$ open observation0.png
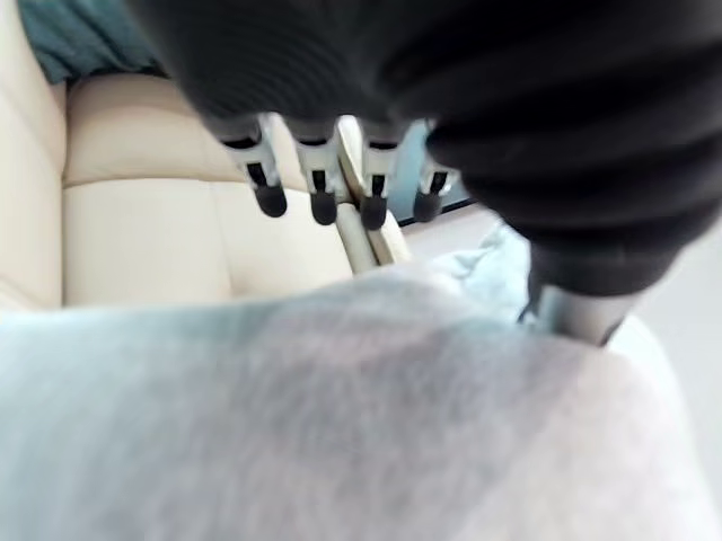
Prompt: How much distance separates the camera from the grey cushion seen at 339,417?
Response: 81 millimetres or so.

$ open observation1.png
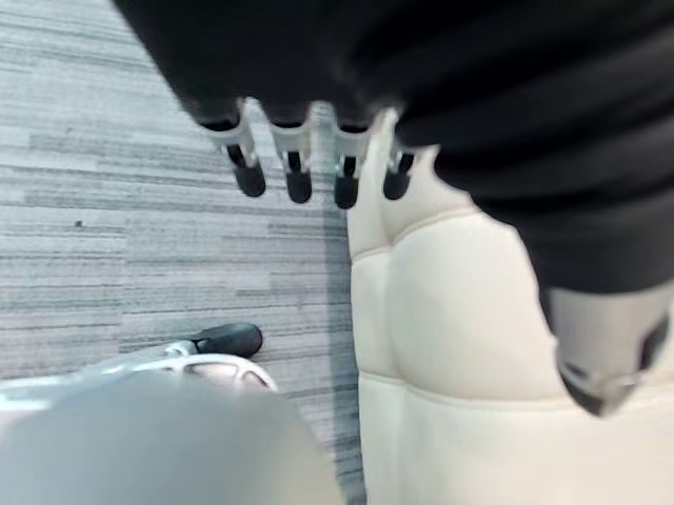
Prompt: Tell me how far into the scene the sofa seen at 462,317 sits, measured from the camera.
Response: That's 291 millimetres.

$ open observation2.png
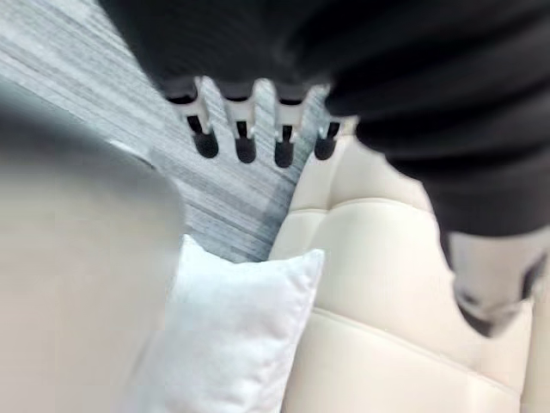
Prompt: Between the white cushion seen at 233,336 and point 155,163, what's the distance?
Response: ~406 millimetres

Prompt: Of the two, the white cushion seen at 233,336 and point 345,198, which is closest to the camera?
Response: The white cushion seen at 233,336 is nearer.

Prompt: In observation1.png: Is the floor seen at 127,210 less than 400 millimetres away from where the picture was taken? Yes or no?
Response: No.

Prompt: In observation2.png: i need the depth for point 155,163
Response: 531 millimetres from the camera.

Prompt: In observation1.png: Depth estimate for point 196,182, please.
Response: It's roughly 580 millimetres from the lens.

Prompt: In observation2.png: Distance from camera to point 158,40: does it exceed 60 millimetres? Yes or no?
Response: Yes.

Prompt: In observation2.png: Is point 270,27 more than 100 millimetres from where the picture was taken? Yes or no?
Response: No.

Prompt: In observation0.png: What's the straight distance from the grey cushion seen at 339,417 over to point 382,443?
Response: Estimated: 12 millimetres.

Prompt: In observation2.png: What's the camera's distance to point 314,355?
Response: Approximately 335 millimetres.

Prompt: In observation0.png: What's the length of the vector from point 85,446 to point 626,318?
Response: About 141 millimetres, straight-line.

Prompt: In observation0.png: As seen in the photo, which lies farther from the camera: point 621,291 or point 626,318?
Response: Point 626,318 sits farther back.

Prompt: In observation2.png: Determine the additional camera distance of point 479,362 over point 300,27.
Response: by 332 millimetres

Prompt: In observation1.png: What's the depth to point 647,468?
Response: 260 millimetres.

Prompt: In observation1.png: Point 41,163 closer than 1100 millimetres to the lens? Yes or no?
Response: Yes.

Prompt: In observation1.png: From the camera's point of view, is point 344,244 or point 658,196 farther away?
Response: Farther: point 344,244

